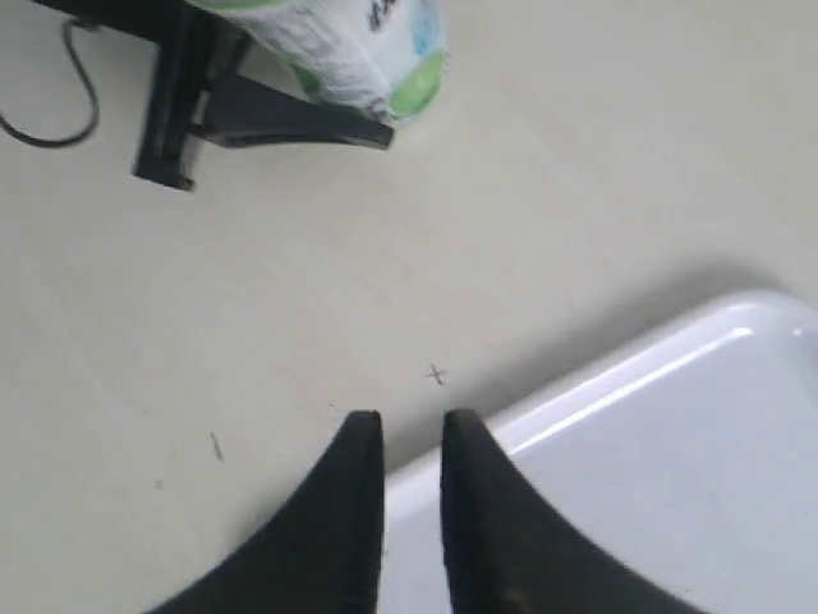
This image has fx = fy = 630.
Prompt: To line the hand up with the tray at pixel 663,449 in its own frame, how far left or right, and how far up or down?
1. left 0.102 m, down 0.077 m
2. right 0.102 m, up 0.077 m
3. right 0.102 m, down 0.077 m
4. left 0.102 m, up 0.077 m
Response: 3. right 0.102 m, down 0.077 m

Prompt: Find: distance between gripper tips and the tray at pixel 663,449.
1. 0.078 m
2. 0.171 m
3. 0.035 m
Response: 2. 0.171 m

